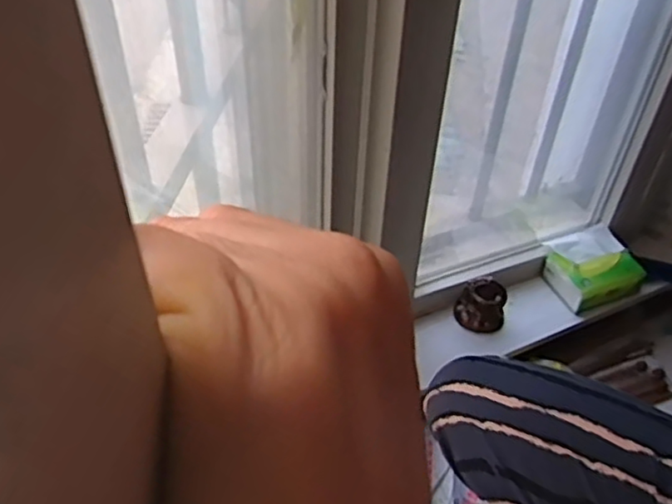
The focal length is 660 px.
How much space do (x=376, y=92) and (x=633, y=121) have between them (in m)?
0.61

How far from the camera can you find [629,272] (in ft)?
3.47

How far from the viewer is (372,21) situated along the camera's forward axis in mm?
612

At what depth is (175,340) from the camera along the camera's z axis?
8.4 centimetres

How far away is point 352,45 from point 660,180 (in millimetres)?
754

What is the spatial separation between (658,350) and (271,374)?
46.63 inches

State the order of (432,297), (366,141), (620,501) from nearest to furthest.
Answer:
(620,501)
(366,141)
(432,297)

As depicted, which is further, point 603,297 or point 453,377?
point 603,297

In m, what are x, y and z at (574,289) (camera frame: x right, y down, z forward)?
(0.374, 0.059, 1.037)

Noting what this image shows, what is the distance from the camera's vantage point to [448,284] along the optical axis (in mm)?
1054

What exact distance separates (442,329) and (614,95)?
466mm

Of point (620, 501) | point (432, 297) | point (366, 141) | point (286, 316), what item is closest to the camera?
point (286, 316)

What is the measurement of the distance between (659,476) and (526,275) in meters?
0.50

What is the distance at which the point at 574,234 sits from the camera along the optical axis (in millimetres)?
1103

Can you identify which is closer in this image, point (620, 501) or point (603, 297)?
point (620, 501)

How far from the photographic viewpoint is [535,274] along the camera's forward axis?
1085mm

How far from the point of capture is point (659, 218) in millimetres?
1185

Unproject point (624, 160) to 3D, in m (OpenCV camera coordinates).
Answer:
(0.489, -0.156, 1.122)

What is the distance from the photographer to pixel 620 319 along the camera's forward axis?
45.19 inches

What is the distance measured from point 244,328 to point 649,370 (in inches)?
44.99

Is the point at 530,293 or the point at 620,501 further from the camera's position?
the point at 530,293

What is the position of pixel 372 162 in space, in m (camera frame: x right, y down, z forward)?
(0.039, -0.097, 0.716)

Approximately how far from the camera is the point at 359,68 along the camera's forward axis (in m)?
0.65
